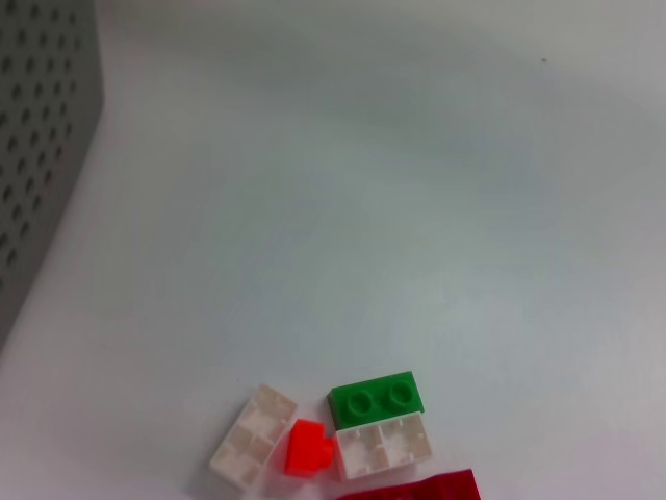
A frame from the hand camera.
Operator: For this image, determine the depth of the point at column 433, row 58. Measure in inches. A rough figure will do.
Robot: 12
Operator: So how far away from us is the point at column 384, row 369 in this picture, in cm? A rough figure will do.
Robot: 24
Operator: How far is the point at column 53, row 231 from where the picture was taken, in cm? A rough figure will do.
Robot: 22
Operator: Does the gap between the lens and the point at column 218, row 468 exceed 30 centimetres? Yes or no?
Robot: No.
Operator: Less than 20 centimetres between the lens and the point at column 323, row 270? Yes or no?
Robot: No.
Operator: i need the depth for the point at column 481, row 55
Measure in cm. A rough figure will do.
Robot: 32
